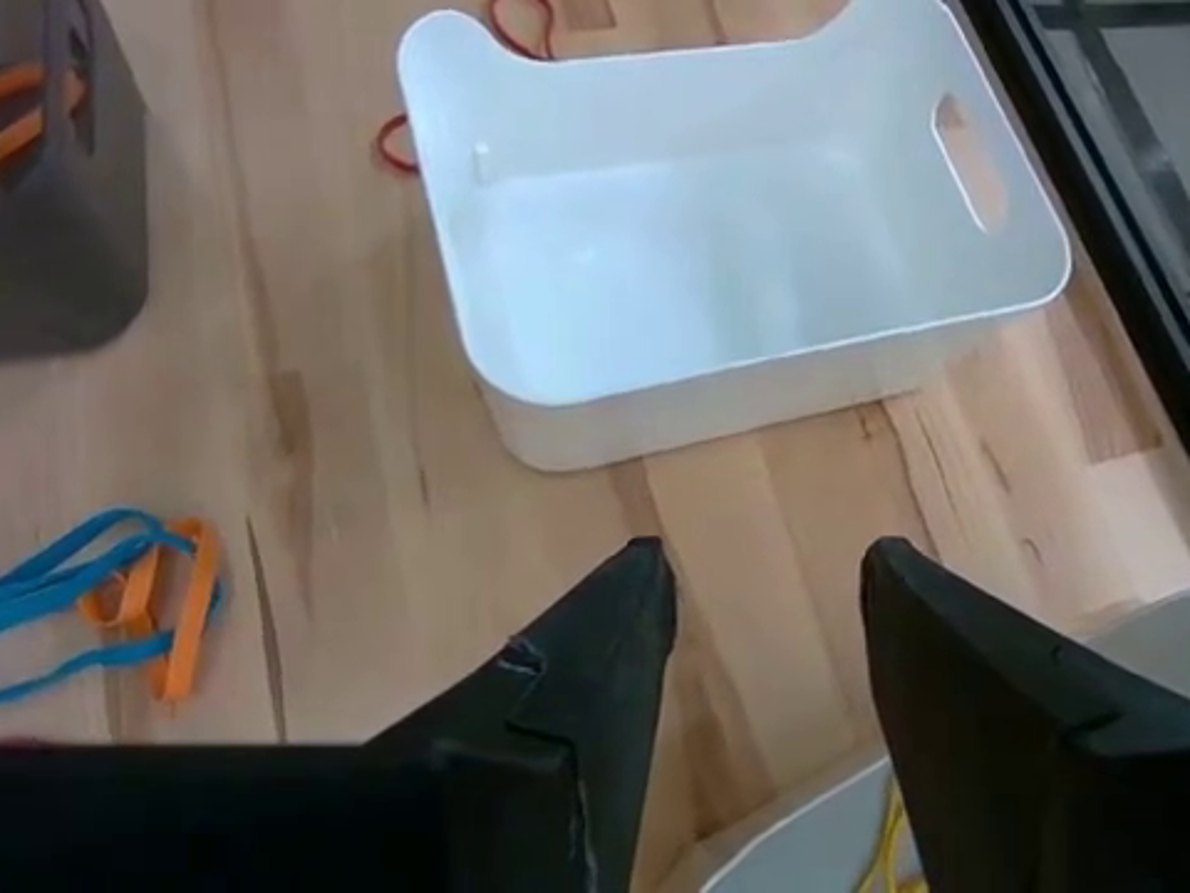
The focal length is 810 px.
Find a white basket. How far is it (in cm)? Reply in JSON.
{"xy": [725, 259], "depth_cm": 32.9}
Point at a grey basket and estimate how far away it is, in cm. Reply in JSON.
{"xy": [30, 269], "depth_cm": 22.7}
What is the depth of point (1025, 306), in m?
0.250
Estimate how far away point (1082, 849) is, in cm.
5.9
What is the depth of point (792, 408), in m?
0.293
